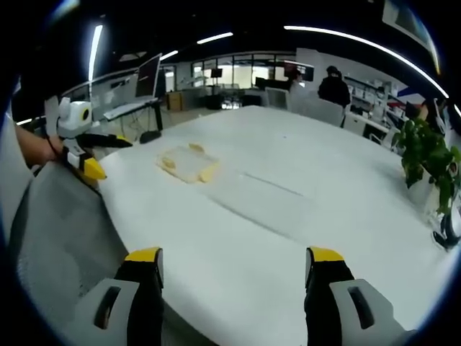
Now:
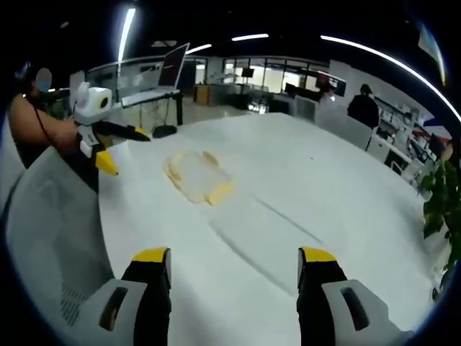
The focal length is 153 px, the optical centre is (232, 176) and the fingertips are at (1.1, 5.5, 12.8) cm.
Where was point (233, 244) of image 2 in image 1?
[231, 207]
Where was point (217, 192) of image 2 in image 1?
[207, 172]
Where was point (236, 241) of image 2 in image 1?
[233, 205]
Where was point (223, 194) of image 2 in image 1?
[213, 173]
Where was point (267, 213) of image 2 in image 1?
[254, 182]
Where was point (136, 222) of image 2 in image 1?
[140, 209]
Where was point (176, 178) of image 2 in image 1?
[170, 167]
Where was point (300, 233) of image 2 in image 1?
[288, 194]
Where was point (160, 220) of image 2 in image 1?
[162, 202]
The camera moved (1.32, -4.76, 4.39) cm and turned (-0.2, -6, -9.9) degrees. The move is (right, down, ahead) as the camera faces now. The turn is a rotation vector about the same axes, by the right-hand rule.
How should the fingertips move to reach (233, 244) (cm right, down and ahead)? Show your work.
Same point in image 1: (231, 207)
Lens distortion: too large to triangulate
Depth ~ 21.2 cm
Right of the camera ~ 0.2 cm
Down from the camera ~ 10.2 cm
From the fingertips = (right, down, depth) - fingertips = (0.2, 10.2, 21.2) - (1.1, 5.5, 12.8) = (-0.9, 4.7, 8.4) cm
Between the fingers? no
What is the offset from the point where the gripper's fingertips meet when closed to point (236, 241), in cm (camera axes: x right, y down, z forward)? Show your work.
Same point in image 1: (233, 205)
Lens distortion: too large to triangulate
Depth ~ 21.8 cm
Right of the camera ~ 0.6 cm
Down from the camera ~ 9.8 cm
From the fingertips = (right, down, depth) - fingertips = (0.6, 9.8, 21.8) - (1.1, 5.5, 12.8) = (-0.5, 4.3, 9.0) cm
Between the fingers? no
